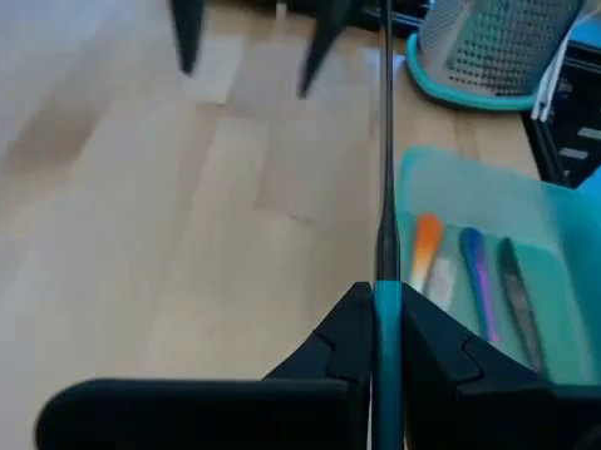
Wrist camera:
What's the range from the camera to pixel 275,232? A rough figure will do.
32 centimeters
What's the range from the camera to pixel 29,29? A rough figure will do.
41 centimeters
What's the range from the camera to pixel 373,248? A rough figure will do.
33 centimeters
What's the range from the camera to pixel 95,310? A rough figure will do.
27 centimeters
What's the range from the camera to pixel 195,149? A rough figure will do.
36 centimeters
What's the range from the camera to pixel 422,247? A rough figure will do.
33 centimeters
